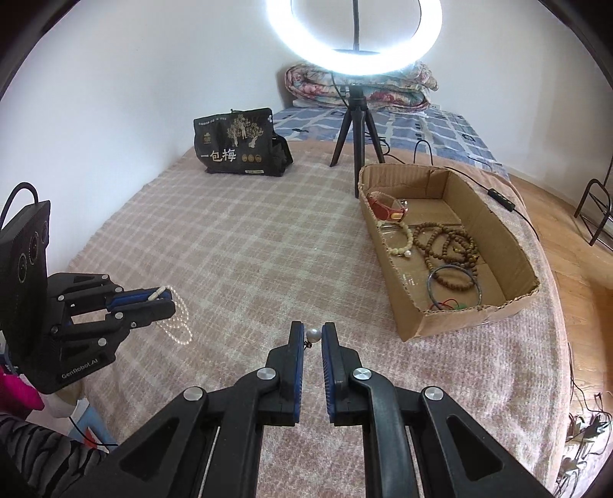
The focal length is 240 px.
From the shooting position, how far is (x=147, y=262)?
1.075ft

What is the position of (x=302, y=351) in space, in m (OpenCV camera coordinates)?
(-0.002, 0.036, 0.094)

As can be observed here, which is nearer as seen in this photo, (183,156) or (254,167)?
(254,167)

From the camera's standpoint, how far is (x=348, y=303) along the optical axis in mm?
249

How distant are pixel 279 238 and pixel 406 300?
202 mm

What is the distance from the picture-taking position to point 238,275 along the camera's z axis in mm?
290

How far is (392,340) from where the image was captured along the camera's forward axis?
0.215 m

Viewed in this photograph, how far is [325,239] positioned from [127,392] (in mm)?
330

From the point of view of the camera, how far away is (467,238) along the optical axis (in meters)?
0.283

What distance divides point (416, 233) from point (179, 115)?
0.769 m

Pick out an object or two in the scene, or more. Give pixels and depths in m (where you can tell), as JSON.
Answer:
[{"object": "red case", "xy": [385, 208], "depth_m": 0.282}, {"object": "small pearl earring", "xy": [313, 334]}, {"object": "ring light", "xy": [354, 38]}, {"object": "pearl necklace", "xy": [179, 321]}, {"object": "plaid blanket", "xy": [249, 249], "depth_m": 0.320}, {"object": "black snack bag", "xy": [240, 143], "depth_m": 0.443}]

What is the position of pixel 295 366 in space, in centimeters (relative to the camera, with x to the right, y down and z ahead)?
(-0.5, 3.8, 8.4)

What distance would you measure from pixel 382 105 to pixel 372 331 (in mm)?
1125

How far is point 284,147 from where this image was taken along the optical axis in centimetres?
44.6

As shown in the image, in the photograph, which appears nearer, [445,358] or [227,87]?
[445,358]

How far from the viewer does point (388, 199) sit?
0.323m

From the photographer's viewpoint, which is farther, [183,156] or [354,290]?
[183,156]

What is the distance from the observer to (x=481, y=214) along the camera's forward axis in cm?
26.1
